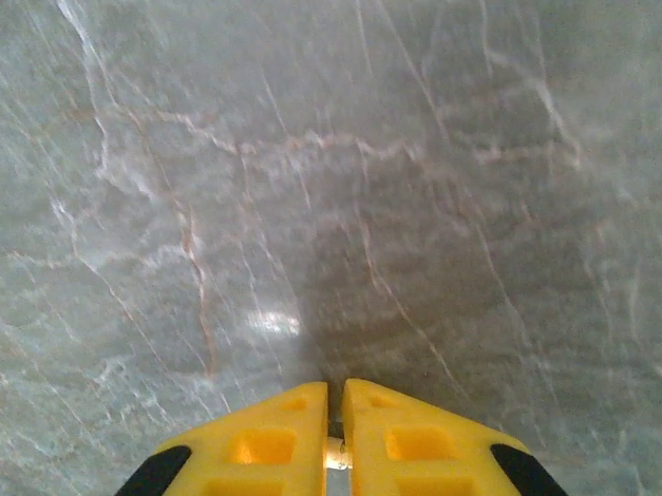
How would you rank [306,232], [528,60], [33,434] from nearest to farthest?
[528,60] → [306,232] → [33,434]

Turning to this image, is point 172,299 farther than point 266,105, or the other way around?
point 172,299

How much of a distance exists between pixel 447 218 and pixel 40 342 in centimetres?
11.5

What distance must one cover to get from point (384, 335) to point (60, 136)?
0.08 meters

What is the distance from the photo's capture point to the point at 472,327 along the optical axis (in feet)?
0.25

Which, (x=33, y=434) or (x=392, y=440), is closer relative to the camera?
(x=392, y=440)

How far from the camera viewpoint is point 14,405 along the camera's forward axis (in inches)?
5.18

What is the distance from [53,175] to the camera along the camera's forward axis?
91 millimetres

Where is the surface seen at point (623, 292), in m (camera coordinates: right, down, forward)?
(0.048, 0.007, 0.067)

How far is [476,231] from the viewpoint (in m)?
0.07

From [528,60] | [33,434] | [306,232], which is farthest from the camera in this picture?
[33,434]

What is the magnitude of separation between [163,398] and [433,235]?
0.275ft

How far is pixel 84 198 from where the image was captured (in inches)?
3.59

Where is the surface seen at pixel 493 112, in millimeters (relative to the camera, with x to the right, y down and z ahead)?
(25, -21, 62)

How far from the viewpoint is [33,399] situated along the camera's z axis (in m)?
0.13

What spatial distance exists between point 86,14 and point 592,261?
9.8 centimetres

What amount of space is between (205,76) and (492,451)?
78mm

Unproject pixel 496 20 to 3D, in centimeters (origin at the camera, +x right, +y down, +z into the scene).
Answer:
(2.4, -3.2, 5.8)

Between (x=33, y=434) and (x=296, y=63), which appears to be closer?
(x=296, y=63)

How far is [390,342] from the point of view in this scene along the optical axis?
8.3 cm

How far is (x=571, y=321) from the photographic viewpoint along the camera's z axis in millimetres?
71

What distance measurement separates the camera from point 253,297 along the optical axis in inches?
3.48
